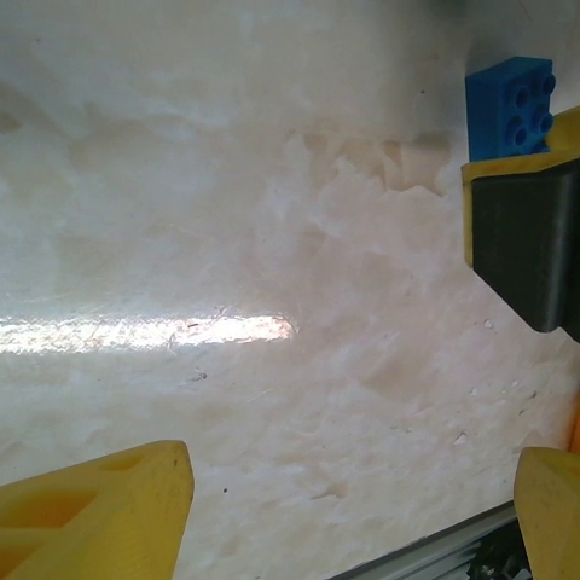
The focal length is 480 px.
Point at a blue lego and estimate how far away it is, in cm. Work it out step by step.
Location: (508, 96)
Opposite edges: (466, 110), (548, 106)
Apparent size = √((548 - 466)² + (110 - 106)²) = 82 px
Actual size ≈ 3.5 cm
Depth = focal length · actual size / apparent size = 480 · 3.5 / 82 = 20.5 cm
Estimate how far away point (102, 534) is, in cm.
6.3
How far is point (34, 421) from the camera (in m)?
0.160
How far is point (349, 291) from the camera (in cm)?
21.7
